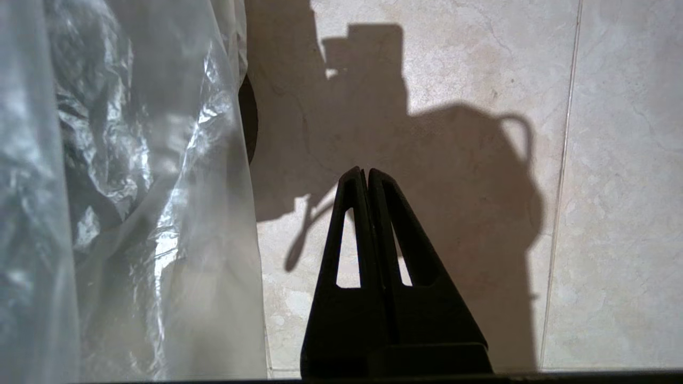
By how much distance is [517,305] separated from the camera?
1.173ft

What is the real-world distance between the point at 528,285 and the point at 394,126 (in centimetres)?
21.3

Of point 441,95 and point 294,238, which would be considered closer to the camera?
point 441,95

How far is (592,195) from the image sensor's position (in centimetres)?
32.1

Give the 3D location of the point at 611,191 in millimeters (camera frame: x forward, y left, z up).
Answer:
(319, -249, 2)

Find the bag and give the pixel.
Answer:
[133,186]

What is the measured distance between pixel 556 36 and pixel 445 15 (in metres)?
0.094

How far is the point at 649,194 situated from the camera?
12.48 inches

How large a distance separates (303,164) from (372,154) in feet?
0.217

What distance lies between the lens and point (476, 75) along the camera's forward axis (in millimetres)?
299

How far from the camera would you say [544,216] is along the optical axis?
0.329 metres

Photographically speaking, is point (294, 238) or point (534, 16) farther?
point (294, 238)

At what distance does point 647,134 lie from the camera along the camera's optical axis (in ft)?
0.992

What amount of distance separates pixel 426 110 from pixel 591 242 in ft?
0.680

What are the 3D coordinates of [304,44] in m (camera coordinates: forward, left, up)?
(0.302, 0.033, 0.130)

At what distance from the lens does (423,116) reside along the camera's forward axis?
1.024 feet

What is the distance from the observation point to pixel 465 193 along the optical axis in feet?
1.079
